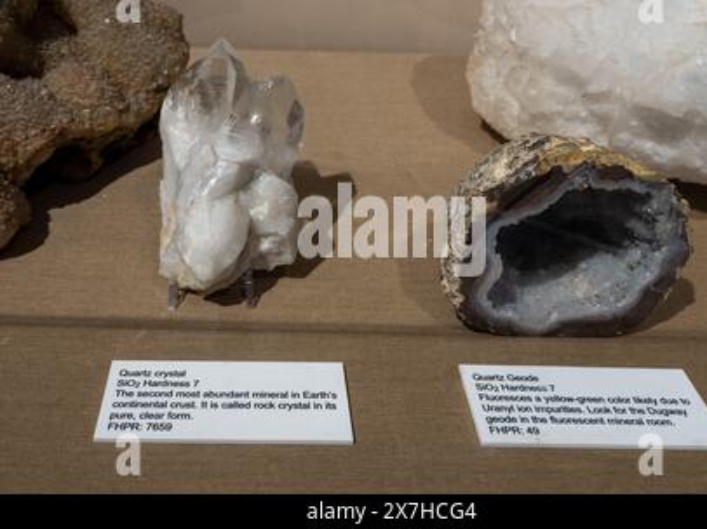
- depth order the surface at (666, 126) vs the white label card located at (589, 408) - farther: the surface at (666, 126)
- camera-to-rock specimen located at (227, 173) distance: 70.1 centimeters
- the geode outer shell located at (568, 241) camera distance: 71.0 centimeters
- the surface at (65, 359) depth: 66.0 centimeters
- the surface at (685, 82) camera depth: 74.2 centimeters
- Euclidean distance the white label card located at (589, 408) to the rock specimen located at (227, 173): 17.8 centimeters
